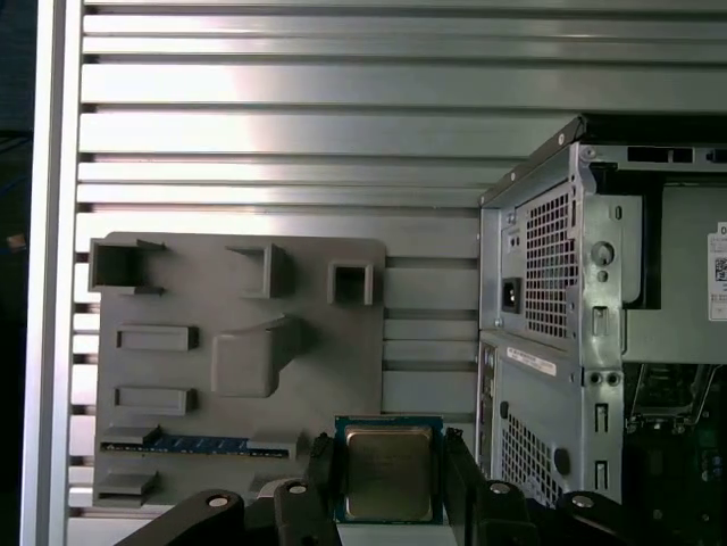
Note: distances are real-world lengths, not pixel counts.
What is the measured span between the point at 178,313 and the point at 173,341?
0.023m

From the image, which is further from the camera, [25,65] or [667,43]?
[25,65]

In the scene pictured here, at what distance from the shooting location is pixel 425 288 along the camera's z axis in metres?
0.348

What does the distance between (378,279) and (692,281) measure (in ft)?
0.659

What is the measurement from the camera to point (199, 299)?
34.2cm

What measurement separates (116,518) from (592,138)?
0.409m

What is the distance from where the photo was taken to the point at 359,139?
1.152 feet

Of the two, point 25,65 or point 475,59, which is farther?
point 25,65

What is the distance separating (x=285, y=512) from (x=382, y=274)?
0.255 metres

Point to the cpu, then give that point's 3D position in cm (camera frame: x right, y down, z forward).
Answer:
(389,471), at (0.8, 6.4, 14.9)

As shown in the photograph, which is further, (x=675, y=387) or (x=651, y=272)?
(x=675, y=387)

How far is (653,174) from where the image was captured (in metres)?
0.181

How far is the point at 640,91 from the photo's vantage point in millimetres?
350

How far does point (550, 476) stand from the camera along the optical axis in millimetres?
203

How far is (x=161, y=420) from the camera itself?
34.0cm

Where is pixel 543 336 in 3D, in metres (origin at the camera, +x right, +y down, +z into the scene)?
(0.100, 0.032, 0.249)

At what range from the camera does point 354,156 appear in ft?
1.151

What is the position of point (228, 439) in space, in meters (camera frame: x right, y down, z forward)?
(-0.101, 0.120, 0.334)
